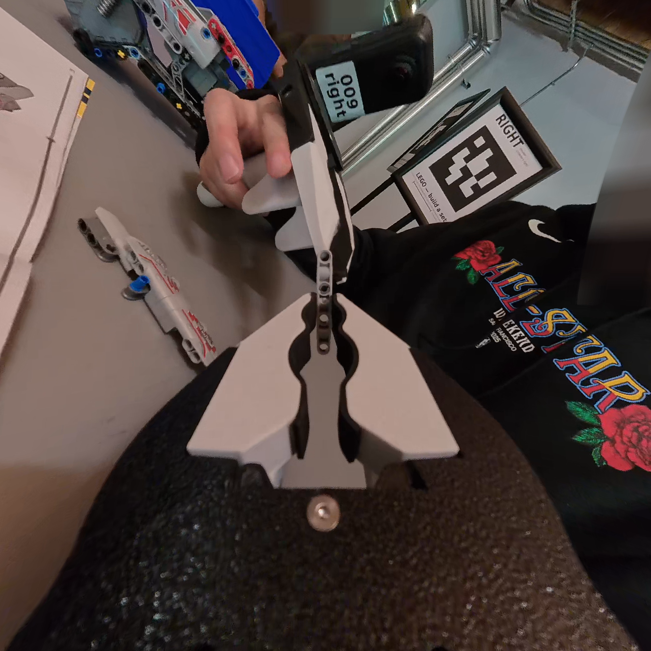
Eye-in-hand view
What's nearer the camera in this picture, the grey Technic beam at [324, 278] or the large model at [176, 45]?
Answer:
the grey Technic beam
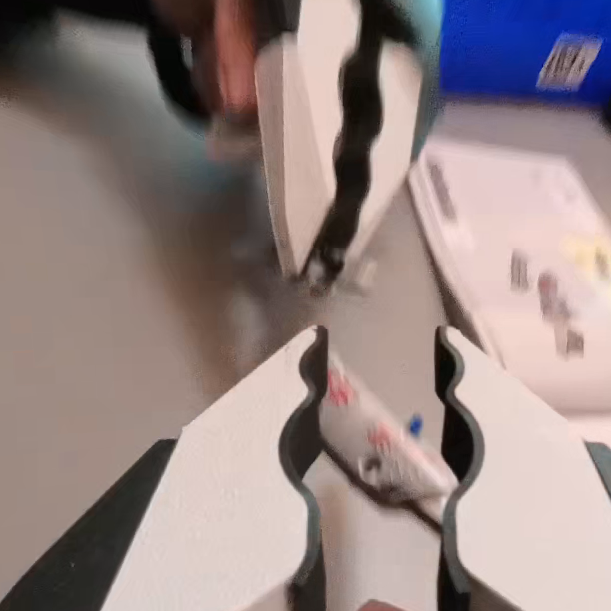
What's nearer the camera in this picture, the blue bin at [573, 2] or the blue pin at [414, 424]?
Answer:
the blue pin
